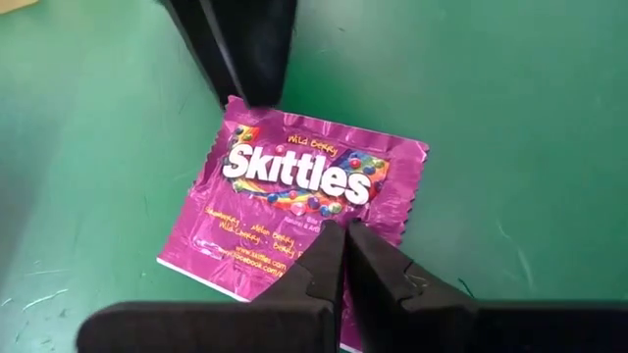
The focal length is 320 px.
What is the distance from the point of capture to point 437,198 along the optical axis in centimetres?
10.1

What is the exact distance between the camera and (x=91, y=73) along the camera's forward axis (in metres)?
0.182

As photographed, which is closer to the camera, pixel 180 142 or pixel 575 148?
pixel 575 148

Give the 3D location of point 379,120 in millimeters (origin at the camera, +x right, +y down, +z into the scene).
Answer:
(23, -22, 118)

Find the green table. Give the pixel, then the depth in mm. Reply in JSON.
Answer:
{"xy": [491, 117], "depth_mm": 107}

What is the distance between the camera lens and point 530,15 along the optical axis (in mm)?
118

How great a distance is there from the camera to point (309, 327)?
35 millimetres

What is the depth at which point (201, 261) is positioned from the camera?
0.352ft

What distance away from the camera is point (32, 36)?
0.220 meters

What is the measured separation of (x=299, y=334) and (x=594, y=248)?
9.1 cm

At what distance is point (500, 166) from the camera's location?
9.9 centimetres

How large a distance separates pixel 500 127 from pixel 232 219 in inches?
3.77

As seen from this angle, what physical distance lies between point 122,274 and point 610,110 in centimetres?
17.7

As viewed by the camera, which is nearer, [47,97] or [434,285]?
[434,285]

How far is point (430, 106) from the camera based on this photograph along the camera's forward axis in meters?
0.114

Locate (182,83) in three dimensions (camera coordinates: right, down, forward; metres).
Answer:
(-0.066, -0.047, 0.156)

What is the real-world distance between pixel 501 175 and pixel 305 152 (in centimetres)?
6.4

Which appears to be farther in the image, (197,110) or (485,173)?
(197,110)

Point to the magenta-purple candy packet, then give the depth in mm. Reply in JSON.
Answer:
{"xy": [293, 196], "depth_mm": 108}
